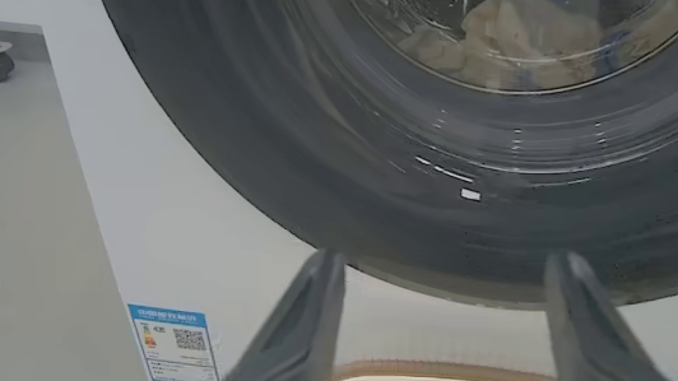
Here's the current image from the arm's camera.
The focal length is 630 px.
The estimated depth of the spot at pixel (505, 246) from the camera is 40 centimeters.
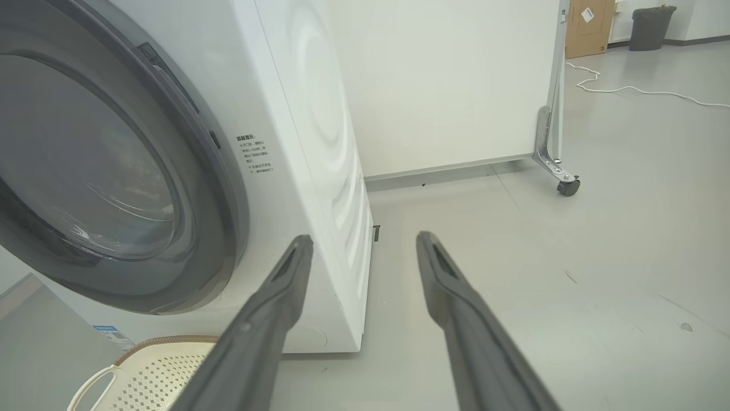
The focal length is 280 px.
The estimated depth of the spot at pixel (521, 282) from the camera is 65 centimeters.
